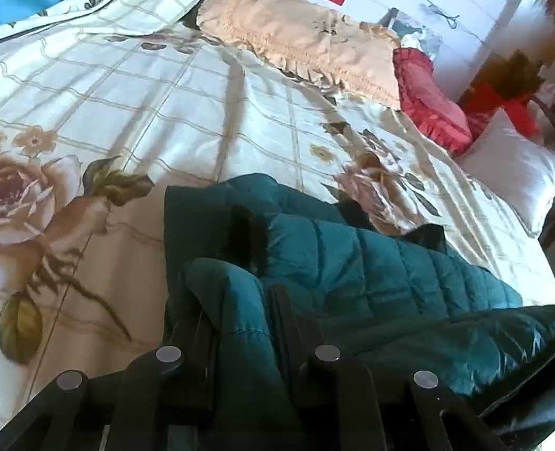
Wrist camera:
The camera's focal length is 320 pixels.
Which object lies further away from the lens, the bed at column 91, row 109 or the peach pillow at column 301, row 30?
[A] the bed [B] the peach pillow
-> B
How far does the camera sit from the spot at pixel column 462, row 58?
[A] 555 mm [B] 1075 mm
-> B
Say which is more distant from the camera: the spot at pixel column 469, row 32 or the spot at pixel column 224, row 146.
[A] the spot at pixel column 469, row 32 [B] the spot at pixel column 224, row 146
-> A
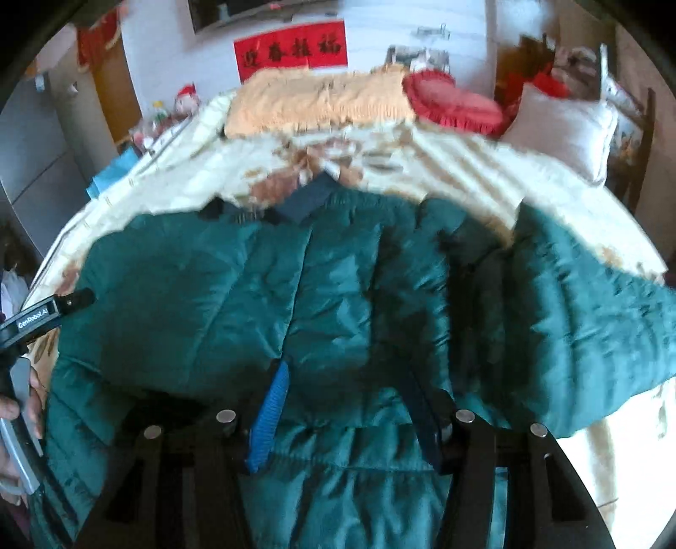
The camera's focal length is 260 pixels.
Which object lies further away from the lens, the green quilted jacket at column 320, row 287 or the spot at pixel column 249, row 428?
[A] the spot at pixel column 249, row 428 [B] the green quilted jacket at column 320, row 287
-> B
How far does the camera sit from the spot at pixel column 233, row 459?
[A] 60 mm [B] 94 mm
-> A
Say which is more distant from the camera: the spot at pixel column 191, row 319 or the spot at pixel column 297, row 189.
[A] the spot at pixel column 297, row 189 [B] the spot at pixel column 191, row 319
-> A
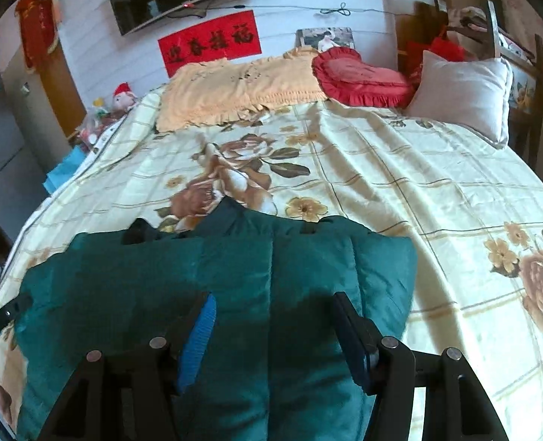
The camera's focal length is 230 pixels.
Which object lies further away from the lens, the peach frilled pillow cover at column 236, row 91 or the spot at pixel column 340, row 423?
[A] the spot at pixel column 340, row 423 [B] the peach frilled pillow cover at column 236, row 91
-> B
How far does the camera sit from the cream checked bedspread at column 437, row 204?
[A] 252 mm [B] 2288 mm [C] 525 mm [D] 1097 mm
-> A
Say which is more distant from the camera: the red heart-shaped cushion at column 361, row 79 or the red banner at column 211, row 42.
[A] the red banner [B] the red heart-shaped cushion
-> A
